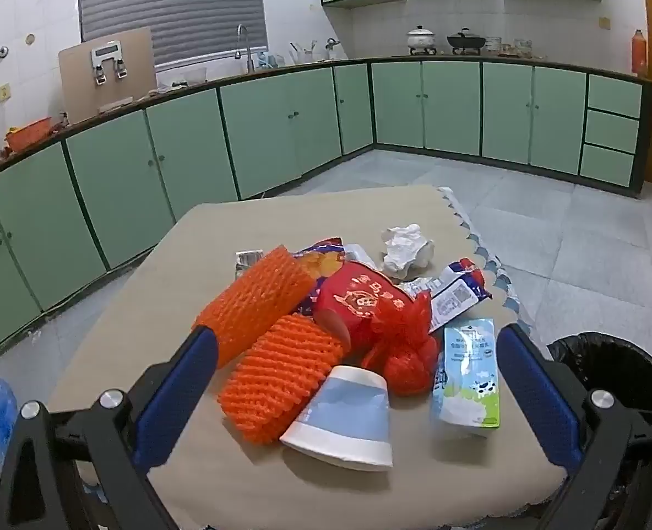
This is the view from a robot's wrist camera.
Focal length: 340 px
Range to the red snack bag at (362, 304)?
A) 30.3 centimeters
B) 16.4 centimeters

A)

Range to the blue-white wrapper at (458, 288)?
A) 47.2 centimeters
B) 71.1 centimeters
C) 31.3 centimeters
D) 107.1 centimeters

C)

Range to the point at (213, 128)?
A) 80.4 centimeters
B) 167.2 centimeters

B)

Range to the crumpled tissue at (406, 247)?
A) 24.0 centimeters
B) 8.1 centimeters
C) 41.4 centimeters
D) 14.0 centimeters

C)

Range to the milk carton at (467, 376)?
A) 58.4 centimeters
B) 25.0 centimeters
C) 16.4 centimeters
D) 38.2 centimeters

B)

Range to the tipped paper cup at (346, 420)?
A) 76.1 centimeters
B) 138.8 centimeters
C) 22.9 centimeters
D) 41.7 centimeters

C)

